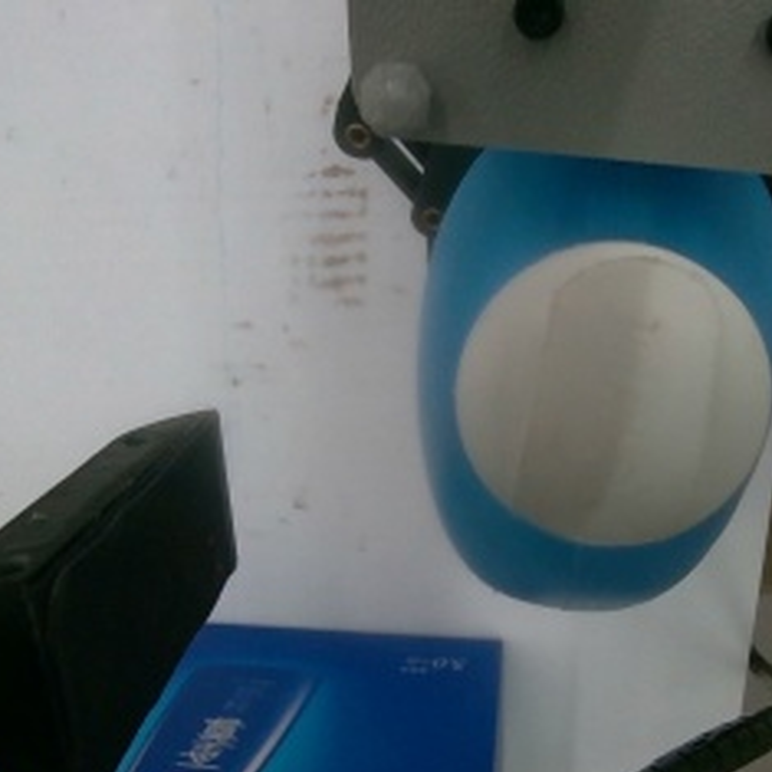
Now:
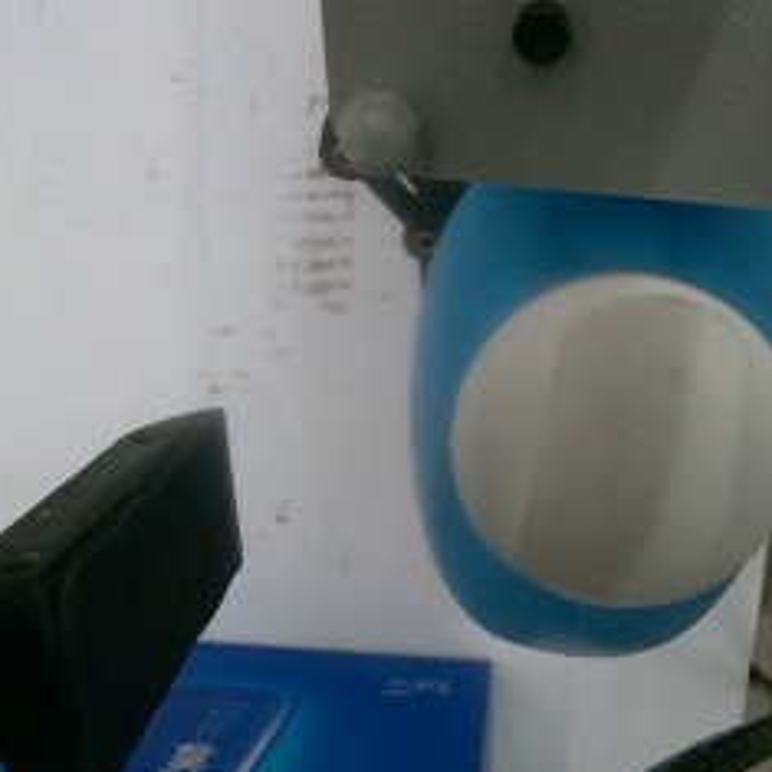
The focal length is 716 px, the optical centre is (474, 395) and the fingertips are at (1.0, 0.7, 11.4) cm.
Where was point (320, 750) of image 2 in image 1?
[342, 724]
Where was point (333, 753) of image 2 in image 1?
[355, 726]
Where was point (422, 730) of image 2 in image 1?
[437, 707]
